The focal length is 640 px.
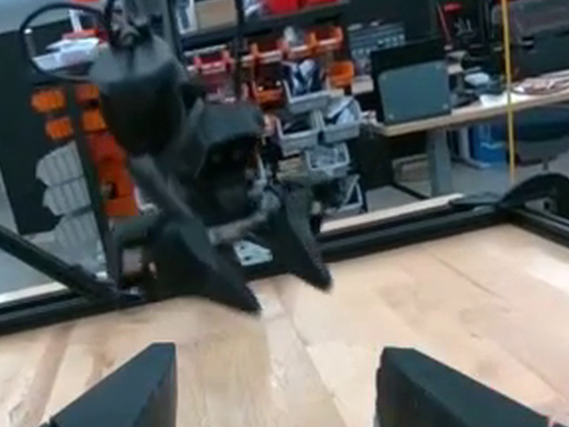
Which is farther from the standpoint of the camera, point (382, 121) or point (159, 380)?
point (382, 121)

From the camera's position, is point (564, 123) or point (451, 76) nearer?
point (451, 76)

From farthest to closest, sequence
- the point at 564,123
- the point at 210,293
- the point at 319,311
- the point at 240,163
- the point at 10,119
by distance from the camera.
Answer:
the point at 10,119 → the point at 564,123 → the point at 319,311 → the point at 240,163 → the point at 210,293

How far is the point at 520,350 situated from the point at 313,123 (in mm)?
1831

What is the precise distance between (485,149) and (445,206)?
2.97m

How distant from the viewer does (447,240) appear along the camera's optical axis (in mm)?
757

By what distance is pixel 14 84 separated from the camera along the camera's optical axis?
3698 millimetres

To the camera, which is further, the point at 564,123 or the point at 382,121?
the point at 564,123

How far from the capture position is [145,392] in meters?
0.08

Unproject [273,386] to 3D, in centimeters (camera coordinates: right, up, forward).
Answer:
(-0.9, -13.5, 49.6)

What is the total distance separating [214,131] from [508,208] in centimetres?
46.1

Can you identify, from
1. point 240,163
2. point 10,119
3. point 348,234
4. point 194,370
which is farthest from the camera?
point 10,119

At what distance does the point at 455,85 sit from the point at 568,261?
203.9 cm

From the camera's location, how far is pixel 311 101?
7.415ft

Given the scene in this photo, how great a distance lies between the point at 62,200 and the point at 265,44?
1094mm

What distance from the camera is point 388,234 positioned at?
30.50 inches

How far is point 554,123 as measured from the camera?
309.0 cm

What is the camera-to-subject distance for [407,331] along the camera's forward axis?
554 mm

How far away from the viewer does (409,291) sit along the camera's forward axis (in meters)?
0.63

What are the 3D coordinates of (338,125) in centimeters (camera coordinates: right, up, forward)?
(17.9, 29.7, 227.7)

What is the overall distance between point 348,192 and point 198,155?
2021 millimetres

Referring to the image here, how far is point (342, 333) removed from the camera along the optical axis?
1.866ft

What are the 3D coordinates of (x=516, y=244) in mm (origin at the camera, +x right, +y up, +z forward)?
(244, -34, 714)
